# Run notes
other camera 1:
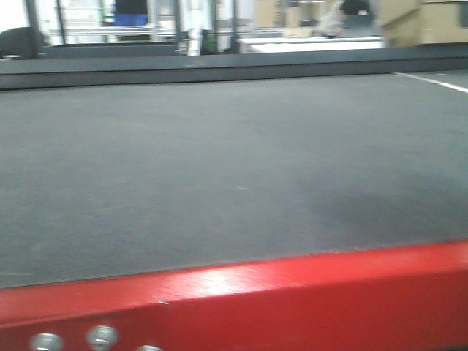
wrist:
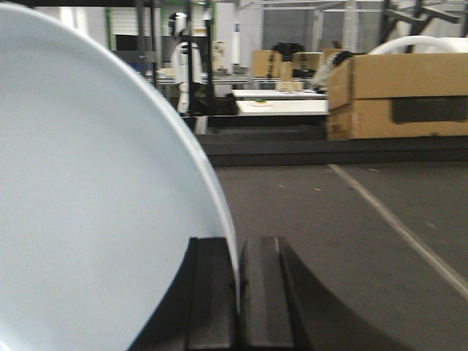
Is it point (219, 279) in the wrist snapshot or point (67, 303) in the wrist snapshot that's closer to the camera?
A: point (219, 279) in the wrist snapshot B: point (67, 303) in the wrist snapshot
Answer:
A
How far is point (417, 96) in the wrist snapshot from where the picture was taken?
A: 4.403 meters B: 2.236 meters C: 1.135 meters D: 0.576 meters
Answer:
C
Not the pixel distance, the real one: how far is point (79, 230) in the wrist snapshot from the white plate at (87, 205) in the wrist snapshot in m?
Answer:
0.011 meters
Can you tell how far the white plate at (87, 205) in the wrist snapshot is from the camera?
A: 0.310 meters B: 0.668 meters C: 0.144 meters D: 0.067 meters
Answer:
C
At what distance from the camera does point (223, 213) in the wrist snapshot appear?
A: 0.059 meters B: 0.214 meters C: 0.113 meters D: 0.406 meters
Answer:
C
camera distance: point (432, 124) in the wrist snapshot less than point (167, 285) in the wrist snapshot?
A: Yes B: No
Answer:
B
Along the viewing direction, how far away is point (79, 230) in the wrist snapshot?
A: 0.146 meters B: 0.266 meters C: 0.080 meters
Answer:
A
